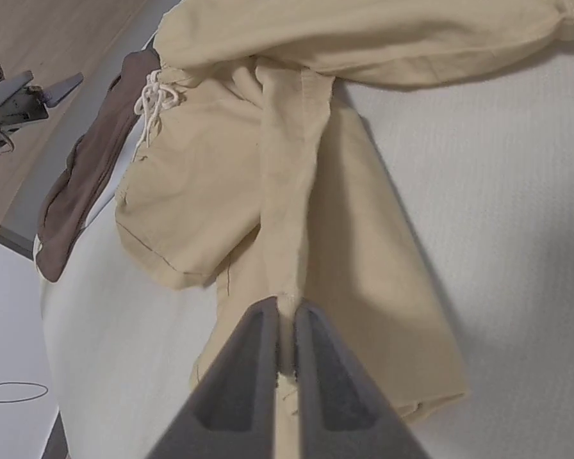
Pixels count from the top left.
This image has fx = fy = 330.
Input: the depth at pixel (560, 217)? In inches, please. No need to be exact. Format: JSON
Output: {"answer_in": 4}
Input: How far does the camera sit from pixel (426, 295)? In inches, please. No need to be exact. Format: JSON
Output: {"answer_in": 5}
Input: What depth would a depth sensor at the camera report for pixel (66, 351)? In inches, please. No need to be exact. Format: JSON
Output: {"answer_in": 14}
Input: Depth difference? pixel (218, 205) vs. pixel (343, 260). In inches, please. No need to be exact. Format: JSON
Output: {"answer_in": 4}
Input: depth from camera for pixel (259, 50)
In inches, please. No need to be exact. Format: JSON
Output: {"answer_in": 7}
